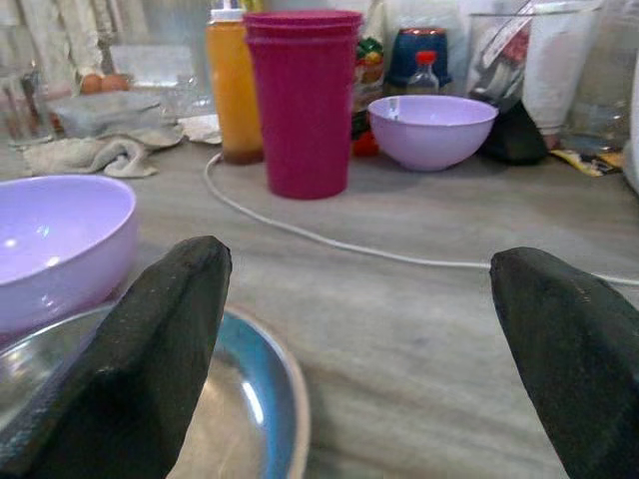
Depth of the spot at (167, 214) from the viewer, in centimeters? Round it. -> 37 centimeters
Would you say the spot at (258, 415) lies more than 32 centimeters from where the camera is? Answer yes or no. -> no
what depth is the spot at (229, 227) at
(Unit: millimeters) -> 349 millimeters
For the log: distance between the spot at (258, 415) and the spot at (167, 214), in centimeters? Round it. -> 25 centimeters
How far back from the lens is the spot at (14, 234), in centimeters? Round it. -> 26 centimeters
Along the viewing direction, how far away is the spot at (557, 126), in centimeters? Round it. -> 47 centimeters
